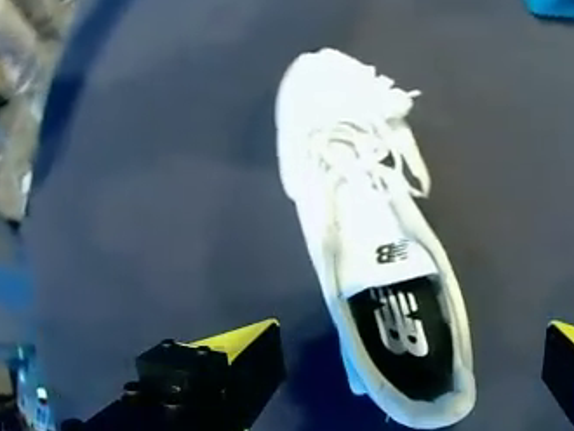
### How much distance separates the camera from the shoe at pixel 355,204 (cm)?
The depth is 20.5 cm.

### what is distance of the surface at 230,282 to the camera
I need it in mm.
Roughly 309 mm.

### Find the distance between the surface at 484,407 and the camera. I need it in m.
Maybe 0.239 m.

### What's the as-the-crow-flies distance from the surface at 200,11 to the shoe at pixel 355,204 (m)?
They're about 0.339 m apart.

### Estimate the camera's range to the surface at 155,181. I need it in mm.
It's 347 mm away.

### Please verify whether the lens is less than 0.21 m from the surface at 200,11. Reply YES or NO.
NO

